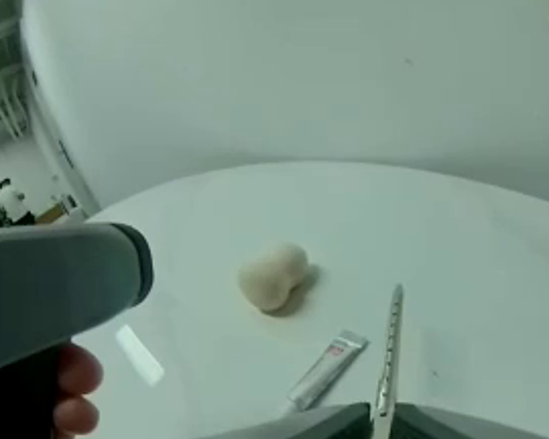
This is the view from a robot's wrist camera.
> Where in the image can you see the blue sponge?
I can't tell, because I don't see any blue sponge.
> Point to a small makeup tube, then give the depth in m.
column 328, row 370, 0.172 m
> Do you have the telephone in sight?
No.
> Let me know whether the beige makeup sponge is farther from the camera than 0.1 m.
Yes.
